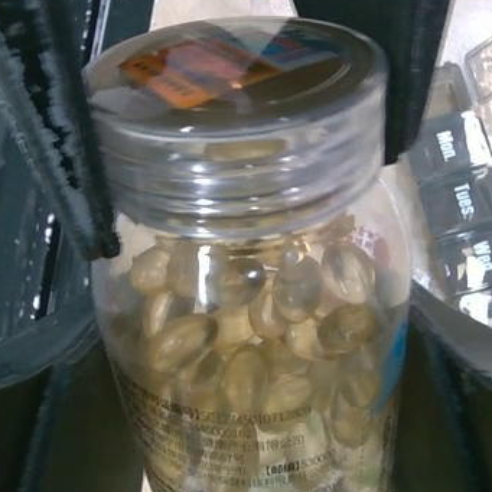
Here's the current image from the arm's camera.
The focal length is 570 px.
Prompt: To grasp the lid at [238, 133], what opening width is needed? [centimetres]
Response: 3.4

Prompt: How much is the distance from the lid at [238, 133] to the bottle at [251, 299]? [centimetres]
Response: 2.2

